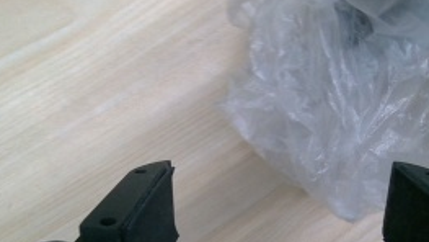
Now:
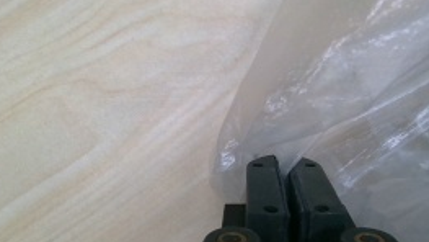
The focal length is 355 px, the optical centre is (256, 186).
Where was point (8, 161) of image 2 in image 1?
[1, 27]
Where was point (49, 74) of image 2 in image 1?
out of view
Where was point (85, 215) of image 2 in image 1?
[65, 68]
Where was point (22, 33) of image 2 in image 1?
out of view
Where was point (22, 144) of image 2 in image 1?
[12, 16]
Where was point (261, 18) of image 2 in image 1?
out of view
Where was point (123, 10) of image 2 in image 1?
out of view
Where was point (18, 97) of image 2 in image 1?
out of view
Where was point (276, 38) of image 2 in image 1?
out of view
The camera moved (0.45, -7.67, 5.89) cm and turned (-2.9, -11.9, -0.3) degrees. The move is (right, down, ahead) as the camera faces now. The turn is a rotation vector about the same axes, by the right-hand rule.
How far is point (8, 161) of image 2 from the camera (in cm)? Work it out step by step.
Match in image 1: (1, 27)
Lens distortion: small
With the camera's turn undone = (1, 27) rotated by (2.9, 11.9, 0.3) degrees = (96, 24)
Parallax in y = 24 - 161 = -137 px
Pixels from centre = 24 - 186 = -162 px
Depth = (focal length * move down - pixels from centre * move ahead) / parallax = (355 * (-7.67) - (-162) * 5.89) / (-137) = (-2722.85 - (-954.18)) / (-137) = -1768.67 / (-137) = 12.9 cm
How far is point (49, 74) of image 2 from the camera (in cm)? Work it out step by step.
Match in image 1: out of view, so can't triangulate
Estimated depth ≈ 12.8 cm
